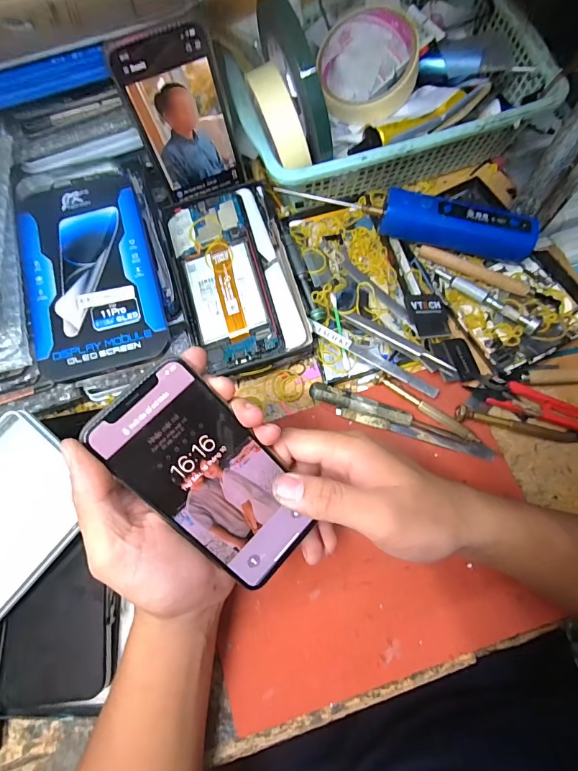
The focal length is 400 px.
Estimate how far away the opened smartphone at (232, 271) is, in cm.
34.8
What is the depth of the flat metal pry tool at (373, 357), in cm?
34.2
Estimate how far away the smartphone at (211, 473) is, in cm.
23.4
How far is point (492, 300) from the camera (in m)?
0.342
